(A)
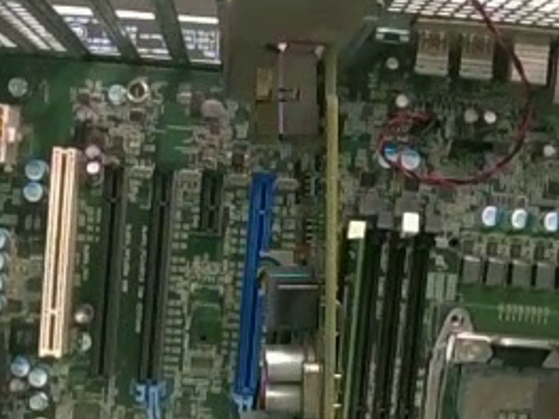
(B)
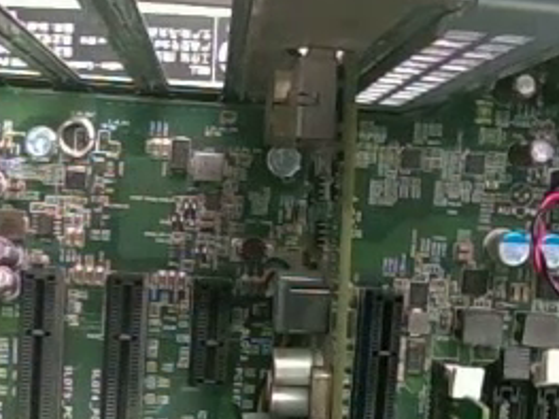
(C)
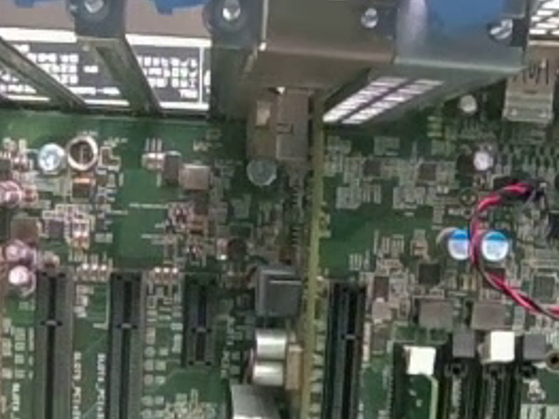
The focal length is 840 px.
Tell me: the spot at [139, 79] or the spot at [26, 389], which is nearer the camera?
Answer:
The spot at [139, 79]
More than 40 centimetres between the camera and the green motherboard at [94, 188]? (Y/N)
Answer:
N
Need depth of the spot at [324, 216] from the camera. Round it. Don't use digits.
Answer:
Twenty-four centimetres
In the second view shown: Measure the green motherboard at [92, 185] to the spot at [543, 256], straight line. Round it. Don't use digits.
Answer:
Eleven centimetres
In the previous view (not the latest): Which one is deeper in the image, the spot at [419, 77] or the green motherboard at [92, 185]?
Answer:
The green motherboard at [92, 185]
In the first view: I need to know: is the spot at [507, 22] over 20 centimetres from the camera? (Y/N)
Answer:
Y
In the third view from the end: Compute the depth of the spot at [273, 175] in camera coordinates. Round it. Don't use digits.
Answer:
Thirty-five centimetres
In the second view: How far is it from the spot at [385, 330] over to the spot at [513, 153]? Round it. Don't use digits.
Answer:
Five centimetres
